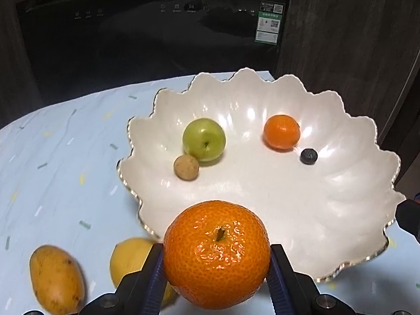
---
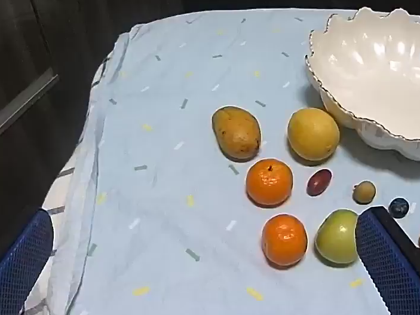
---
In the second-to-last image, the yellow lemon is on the left.
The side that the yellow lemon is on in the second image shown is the right.
